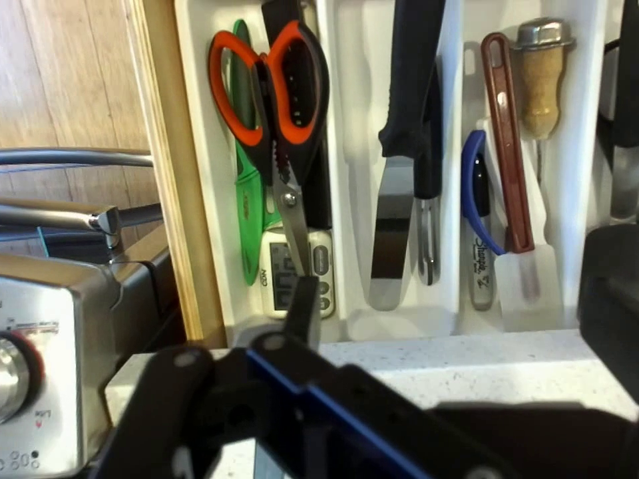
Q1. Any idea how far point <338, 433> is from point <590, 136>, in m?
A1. 0.336

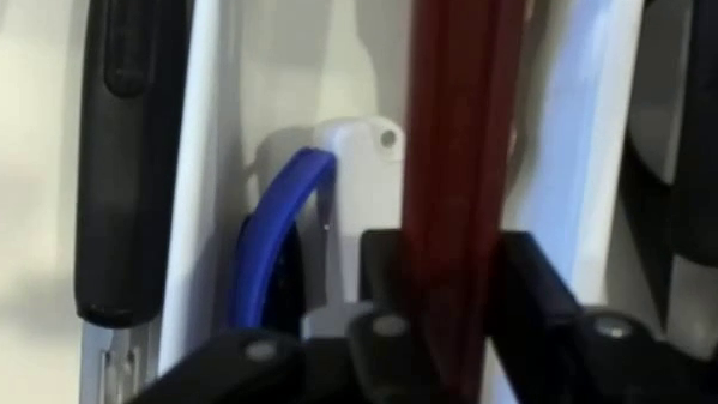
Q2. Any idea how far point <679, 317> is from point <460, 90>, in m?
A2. 0.124

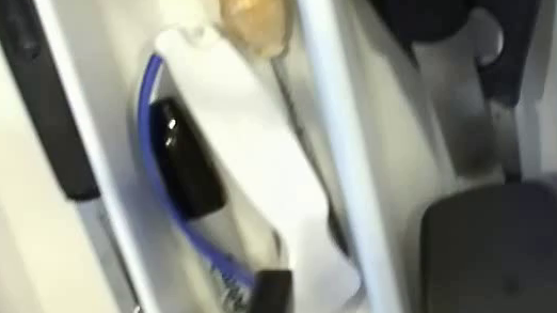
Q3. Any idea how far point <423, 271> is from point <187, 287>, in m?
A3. 0.104

